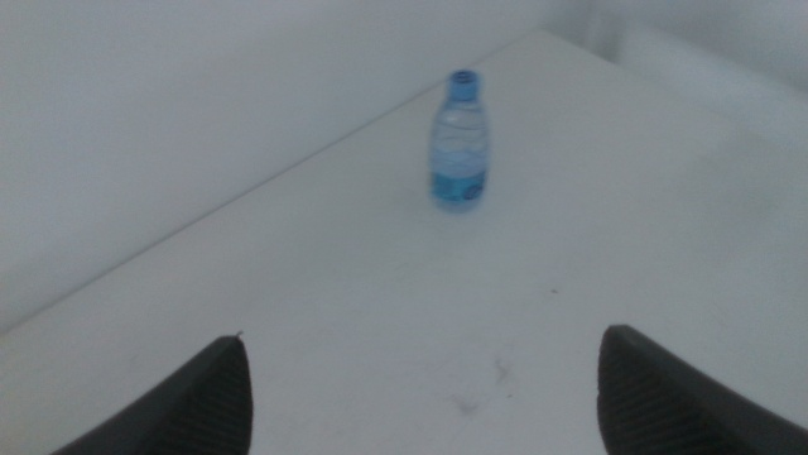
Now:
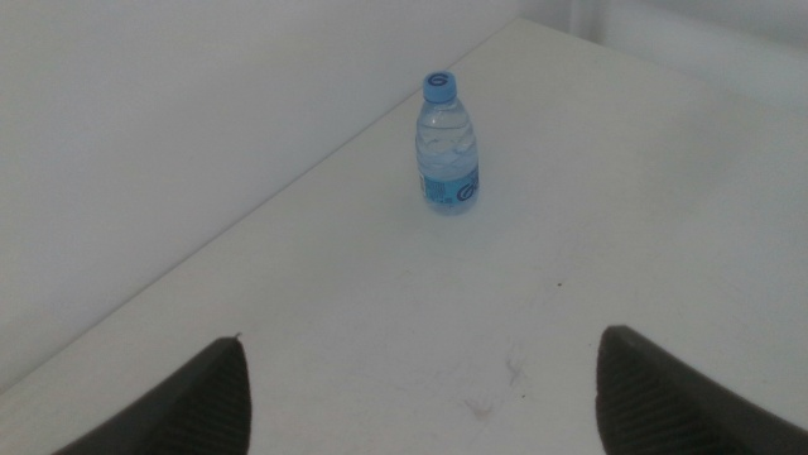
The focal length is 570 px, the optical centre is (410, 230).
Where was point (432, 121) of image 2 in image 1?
[449, 119]
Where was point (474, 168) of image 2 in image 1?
[483, 170]
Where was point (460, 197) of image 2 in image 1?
[466, 196]
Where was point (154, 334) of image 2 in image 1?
[149, 296]
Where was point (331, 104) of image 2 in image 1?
[348, 90]
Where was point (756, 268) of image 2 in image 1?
[746, 298]
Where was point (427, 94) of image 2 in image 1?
[449, 90]
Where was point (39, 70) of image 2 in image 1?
[71, 19]
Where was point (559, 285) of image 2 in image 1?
[555, 292]
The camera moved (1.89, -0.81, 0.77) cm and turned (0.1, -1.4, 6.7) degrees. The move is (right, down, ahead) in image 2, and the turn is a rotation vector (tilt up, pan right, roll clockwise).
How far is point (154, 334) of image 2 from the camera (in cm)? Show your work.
Same point in image 1: (149, 296)
Lens distortion: small
Without the rotation = (149, 296) rotated by (-0.1, 1.4, -6.7) degrees = (175, 325)
Disparity in x = 175 - 154 = 21 px
Pixels from centre = 175 - 410 = -235 px
Depth = (focal length * move right - pixels from centre * move ahead) / disparity = (570 * 1.89 - (-235) * 0.77) / 21 = (1077.3 - (-180.95)) / 21 = 1258.25 / 21 = 59.9 cm
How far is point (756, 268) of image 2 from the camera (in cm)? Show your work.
Same point in image 1: (746, 298)
Lens distortion: small
Without the rotation = (746, 298) rotated by (-0.1, 1.4, -6.7) degrees = (771, 259)
Disparity in x = 771 - 756 = 15 px
Pixels from centre = 771 - 410 = 361 px
Depth = (focal length * move right - pixels from centre * move ahead) / disparity = (570 * 1.89 - 361 * 0.77) / 15 = (1077.3 - 277.97) / 15 = 799.33 / 15 = 53.3 cm
